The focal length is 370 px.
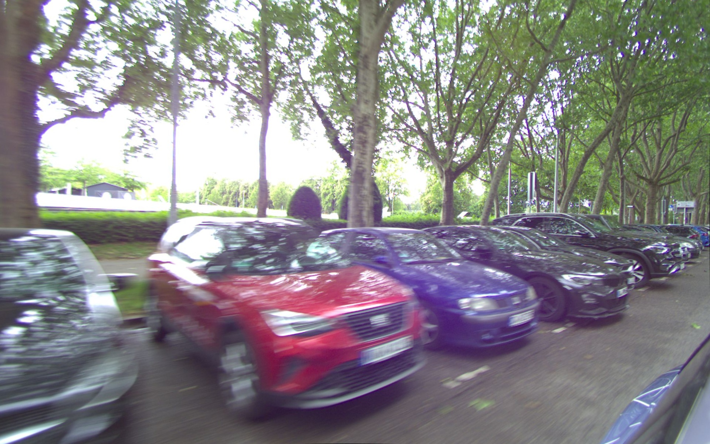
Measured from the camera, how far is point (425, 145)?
29.0 metres

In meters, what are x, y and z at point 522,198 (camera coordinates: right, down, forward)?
(26.78, -2.81, 56.96)

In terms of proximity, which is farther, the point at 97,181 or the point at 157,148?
the point at 97,181

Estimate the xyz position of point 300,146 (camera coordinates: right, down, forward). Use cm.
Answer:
(-319, -440, 2368)

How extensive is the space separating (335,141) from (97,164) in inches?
2188

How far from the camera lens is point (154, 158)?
17.4 meters

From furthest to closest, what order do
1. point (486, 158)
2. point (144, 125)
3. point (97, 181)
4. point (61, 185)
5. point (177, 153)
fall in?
point (61, 185), point (97, 181), point (486, 158), point (144, 125), point (177, 153)

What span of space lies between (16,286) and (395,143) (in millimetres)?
29880

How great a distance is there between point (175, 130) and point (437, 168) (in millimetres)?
17400

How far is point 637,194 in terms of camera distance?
54.9 meters

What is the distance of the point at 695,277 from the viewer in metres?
9.82

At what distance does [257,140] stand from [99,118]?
5.69 meters

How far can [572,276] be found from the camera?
5.32 meters

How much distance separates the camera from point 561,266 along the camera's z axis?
5482 mm

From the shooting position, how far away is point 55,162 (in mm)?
61397

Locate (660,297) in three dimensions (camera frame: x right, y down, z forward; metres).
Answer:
(6.10, 1.51, 7.22)

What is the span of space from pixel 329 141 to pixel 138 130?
870 cm

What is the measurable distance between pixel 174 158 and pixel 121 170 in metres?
53.6

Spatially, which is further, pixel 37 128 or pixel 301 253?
pixel 37 128

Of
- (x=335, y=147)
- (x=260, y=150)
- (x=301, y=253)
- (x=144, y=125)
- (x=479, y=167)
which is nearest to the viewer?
(x=301, y=253)

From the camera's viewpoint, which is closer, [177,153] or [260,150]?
[177,153]

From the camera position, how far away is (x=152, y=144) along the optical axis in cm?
1728

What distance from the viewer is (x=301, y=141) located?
25496mm
